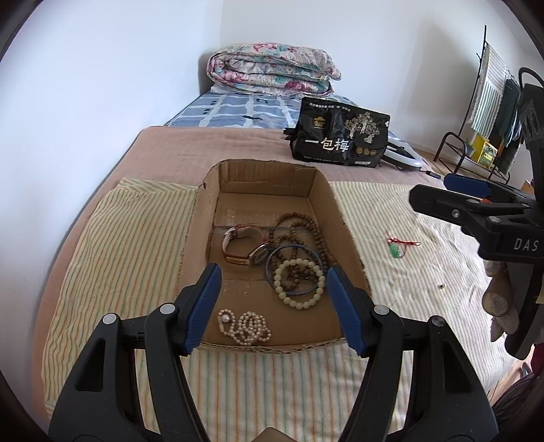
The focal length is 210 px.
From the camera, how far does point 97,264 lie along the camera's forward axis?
8.25 inches

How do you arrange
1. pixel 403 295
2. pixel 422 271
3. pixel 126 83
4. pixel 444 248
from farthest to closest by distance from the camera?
pixel 126 83
pixel 444 248
pixel 422 271
pixel 403 295

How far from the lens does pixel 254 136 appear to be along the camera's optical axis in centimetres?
54.0

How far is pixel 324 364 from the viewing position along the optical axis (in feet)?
0.573

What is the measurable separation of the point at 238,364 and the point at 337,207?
21.9 cm

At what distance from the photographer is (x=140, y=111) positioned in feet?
1.514

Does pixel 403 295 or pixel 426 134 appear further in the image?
pixel 426 134

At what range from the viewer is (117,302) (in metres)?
0.185

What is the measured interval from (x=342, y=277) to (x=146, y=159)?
0.474 metres

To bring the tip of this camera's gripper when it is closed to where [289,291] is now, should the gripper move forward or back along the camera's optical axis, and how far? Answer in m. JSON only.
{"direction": "forward", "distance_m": 0.097}

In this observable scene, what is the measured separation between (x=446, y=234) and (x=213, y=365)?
483 mm

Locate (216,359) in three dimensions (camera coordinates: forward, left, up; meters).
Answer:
(0.169, 0.056, -0.146)

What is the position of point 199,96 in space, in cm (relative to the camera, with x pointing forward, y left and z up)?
(98.4, 41.1, 65.9)

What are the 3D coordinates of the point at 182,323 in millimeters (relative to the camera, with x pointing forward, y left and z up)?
(67, 35, -41)

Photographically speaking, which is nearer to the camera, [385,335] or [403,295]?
[385,335]

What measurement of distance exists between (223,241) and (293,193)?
15.7 centimetres

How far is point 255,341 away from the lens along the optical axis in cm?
18.2

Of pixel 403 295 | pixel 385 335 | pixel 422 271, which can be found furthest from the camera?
pixel 422 271

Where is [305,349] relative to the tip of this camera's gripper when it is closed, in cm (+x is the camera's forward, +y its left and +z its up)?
(0.5, -2.5, -6.8)

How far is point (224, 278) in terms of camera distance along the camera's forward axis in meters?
0.234

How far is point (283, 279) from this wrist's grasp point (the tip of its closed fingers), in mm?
109

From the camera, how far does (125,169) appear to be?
0.373 metres

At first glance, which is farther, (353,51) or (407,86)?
(407,86)

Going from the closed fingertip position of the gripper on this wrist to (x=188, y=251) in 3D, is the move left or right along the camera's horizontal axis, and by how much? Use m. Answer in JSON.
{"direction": "left", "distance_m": 0.083}

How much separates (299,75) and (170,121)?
29.34 inches

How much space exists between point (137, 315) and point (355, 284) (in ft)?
0.804

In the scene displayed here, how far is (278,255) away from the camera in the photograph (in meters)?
0.264
